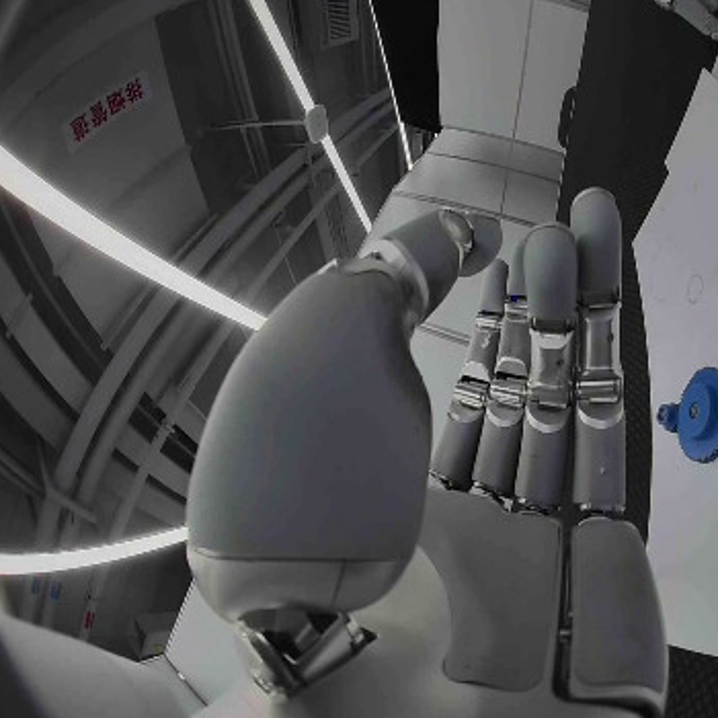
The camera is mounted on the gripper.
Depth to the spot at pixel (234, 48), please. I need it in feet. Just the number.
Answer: 6.4
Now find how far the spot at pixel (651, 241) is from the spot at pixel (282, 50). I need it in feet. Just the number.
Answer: 7.4
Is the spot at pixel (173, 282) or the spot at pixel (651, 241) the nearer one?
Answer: spot at pixel (651, 241)
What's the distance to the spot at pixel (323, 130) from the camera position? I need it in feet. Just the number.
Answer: 5.8
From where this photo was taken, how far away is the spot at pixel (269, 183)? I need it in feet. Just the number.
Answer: 7.1
